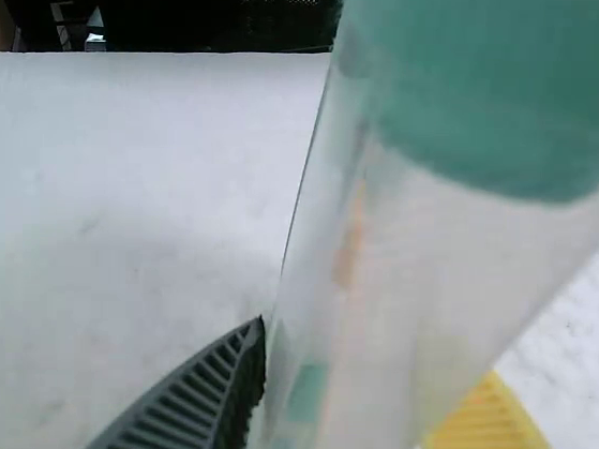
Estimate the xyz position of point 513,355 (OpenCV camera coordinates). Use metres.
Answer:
(0.117, 0.071, 0.264)

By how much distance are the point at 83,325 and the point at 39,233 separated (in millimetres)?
71

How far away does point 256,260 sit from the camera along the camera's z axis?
0.286m

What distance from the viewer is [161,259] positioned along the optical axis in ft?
0.914

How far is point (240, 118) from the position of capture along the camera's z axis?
14.82 inches

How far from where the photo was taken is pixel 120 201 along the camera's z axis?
305 millimetres

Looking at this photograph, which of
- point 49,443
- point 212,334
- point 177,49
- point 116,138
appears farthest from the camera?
point 177,49

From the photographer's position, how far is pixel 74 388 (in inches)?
8.80

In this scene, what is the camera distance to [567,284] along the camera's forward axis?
286mm

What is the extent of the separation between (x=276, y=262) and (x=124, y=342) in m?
0.094

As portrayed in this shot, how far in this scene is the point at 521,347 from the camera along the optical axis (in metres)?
0.269

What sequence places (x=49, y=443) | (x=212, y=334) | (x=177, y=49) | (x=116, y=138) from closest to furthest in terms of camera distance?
(x=49, y=443)
(x=212, y=334)
(x=116, y=138)
(x=177, y=49)

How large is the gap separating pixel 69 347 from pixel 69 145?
15.6 centimetres

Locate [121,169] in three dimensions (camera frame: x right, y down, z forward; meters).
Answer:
(-0.119, -0.036, 0.323)

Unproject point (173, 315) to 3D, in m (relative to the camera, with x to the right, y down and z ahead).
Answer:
(-0.067, 0.048, 0.255)

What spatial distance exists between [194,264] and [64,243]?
0.075m

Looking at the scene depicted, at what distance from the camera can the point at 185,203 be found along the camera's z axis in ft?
1.020

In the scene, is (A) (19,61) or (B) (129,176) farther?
(A) (19,61)

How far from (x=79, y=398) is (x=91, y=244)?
0.303 ft

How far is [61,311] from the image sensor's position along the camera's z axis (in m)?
0.249

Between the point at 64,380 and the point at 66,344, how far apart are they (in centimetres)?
1.9

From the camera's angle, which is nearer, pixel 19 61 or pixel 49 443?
pixel 49 443

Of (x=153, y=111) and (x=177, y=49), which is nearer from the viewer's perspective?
(x=153, y=111)
